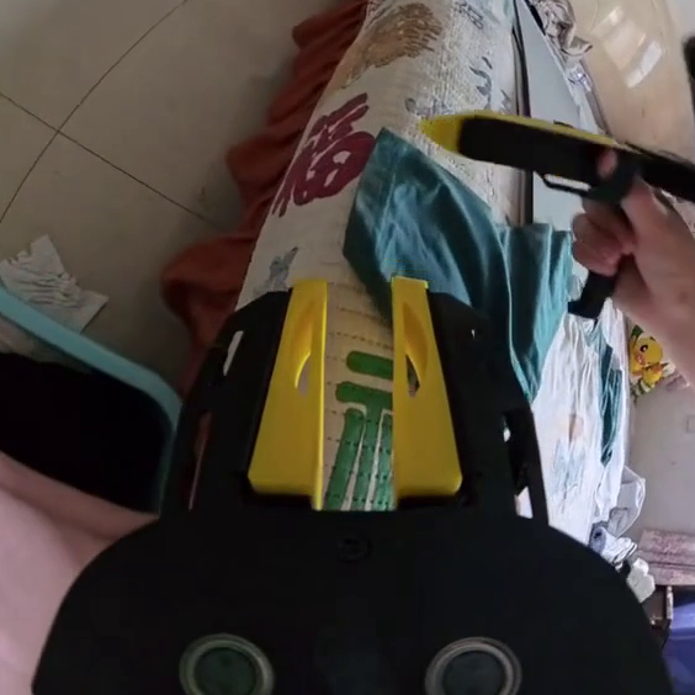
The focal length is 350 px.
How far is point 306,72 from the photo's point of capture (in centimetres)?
61.1

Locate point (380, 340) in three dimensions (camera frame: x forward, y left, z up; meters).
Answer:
(0.274, -0.025, 0.005)

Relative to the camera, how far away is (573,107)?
37.58 inches

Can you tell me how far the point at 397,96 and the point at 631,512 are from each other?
1815mm

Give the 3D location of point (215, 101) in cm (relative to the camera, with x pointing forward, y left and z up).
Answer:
(73.7, 37.0, 63.8)

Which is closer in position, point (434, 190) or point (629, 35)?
point (434, 190)

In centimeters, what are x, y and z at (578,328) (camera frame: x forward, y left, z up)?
(54.9, -41.6, 1.8)

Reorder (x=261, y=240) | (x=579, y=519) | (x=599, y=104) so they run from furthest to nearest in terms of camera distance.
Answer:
(x=599, y=104), (x=579, y=519), (x=261, y=240)

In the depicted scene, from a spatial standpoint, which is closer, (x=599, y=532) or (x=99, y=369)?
(x=99, y=369)

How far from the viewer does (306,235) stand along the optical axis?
0.317 m

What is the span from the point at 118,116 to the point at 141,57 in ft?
0.640

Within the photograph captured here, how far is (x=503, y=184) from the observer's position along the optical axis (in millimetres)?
411

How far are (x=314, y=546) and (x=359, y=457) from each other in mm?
199

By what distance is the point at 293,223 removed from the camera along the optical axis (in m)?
0.337

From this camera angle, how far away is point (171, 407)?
403 mm

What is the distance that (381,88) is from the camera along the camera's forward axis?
347 mm

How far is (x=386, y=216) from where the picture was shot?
0.280 metres

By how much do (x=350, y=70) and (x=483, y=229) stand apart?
349mm

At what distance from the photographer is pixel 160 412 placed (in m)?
0.399

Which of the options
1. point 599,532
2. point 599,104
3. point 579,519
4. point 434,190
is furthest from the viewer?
point 599,104

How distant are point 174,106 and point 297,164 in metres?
0.591

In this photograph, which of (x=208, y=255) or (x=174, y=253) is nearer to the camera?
(x=208, y=255)

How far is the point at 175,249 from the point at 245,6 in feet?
2.843
